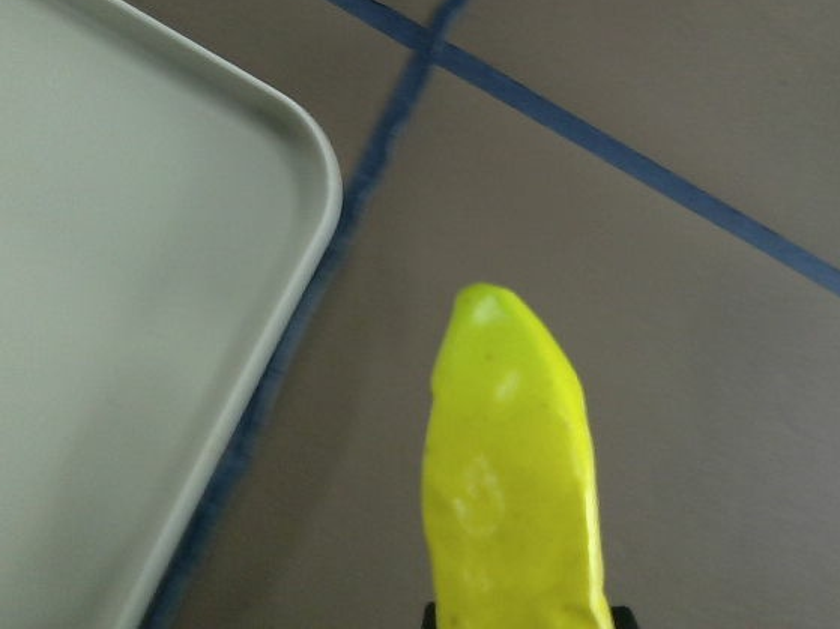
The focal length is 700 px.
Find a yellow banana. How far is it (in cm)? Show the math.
Pixel: (508, 497)
Opposite edges: (423, 469), (591, 451)
Span in the image = sqrt((591 - 423)^2 + (469 - 451)^2) = 169 px
Actual span ≈ 3.6 cm
Distance from the camera = focal length * actual span / span in the image = 700 * 3.6 / 169 = 14.9 cm
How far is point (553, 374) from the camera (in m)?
0.150
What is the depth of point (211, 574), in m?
0.235
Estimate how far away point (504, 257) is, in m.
0.266
